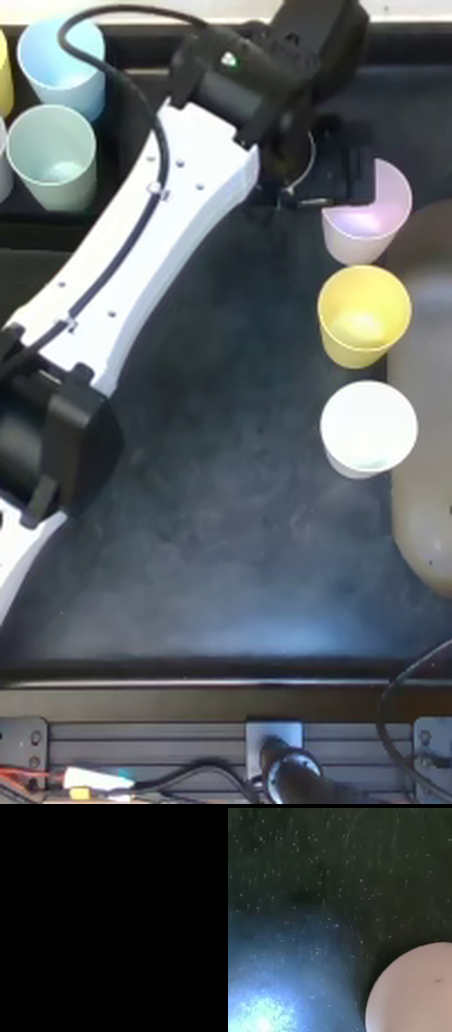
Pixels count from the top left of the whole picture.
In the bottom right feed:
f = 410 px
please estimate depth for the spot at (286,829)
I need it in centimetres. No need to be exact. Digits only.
14
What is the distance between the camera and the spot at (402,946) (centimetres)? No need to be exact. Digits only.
16
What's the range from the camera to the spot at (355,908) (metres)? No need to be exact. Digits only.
0.15
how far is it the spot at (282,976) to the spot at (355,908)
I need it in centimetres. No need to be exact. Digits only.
4
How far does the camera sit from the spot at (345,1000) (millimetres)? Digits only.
158
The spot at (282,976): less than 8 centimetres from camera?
No
